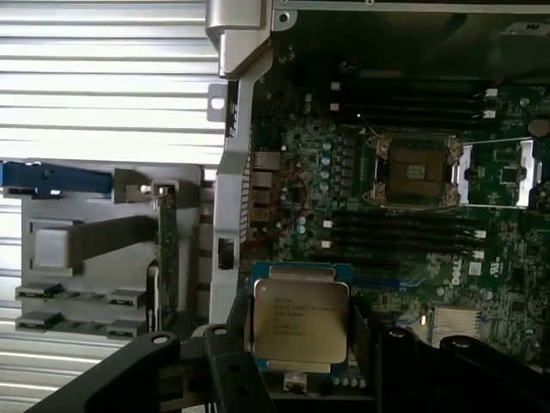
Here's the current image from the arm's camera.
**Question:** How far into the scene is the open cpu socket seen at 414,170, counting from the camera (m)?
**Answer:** Looks like 0.344 meters.

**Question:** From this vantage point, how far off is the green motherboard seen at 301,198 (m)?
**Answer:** Estimated at 0.359 meters.

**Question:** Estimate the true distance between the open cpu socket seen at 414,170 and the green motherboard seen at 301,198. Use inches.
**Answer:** roughly 4.7 inches

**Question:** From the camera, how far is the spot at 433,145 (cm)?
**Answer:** About 34.2 centimeters from the camera.

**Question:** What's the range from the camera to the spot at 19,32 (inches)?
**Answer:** Estimated at 15.4 inches.

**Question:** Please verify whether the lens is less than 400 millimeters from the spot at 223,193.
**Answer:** yes

